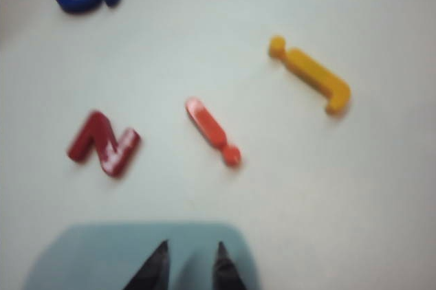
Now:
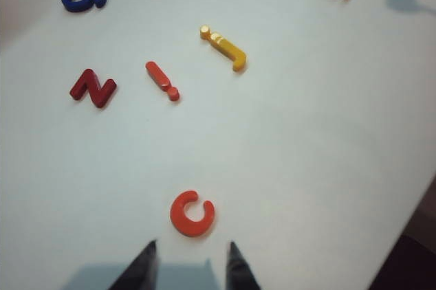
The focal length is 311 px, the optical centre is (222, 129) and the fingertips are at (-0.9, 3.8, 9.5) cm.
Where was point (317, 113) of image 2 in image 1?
out of view
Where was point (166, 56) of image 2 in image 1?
[215, 87]
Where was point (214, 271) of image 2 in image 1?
out of view
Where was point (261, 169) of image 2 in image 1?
out of view
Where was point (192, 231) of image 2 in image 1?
out of view
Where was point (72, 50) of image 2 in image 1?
[71, 76]
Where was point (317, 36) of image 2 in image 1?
out of view
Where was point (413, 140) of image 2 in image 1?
out of view
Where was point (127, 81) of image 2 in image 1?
[157, 130]
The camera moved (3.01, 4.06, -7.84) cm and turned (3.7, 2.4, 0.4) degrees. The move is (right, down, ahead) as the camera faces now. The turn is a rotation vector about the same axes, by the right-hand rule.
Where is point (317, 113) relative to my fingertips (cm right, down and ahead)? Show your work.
Same point in image 1: out of view, so can't triangulate
Estimated depth ~ 19.5 cm
Right of the camera = (x - centre x) * depth / focal length = (317 - 222) * 19.5 / 311 = 6.0 cm
Down from the camera = (y - centre y) * depth / focal length = (113 - 129) * 19.5 / 311 = -1.0 cm
From the fingertips = (right, down, depth) - fingertips = (6.0, -1.0, 19.5) - (-0.9, 3.8, 9.5) = (6.9, -4.8, 10.0) cm
Is that point where the fingertips would close? no
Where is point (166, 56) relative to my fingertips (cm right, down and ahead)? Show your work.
Same point in image 1: (215, 87)
Lens distortion: small
With the camera's turn undone = (215, 87) rotated by (-3.7, -2.4, -0.4) degrees = (202, 107)
Disparity in y = 107 - 56 = 51 px
Pixels from centre = 107 - 129 = -22 px
Depth = (focal length * move down - pixels from centre * move ahead) / disparity = (311 * 4.06 - (-22) * (-7.84)) / 51 = (1262.66 - 172.48) / 51 = 1090.18 / 51 = 21.4 cm
Right of the camera = (x - centre x) * depth / focal length = (166 - 222) * 21.4 / 311 = -3.9 cm
Down from the camera = (y - centre y) * depth / focal length = (56 - 129) * 21.4 / 311 = -5.0 cm
From the fingertips = (right, down, depth) - fingertips = (-3.9, -5.0, 21.4) - (-0.9, 3.8, 9.5) = (-3.0, -8.8, 11.9) cm
Is that point where the fingertips would close? no
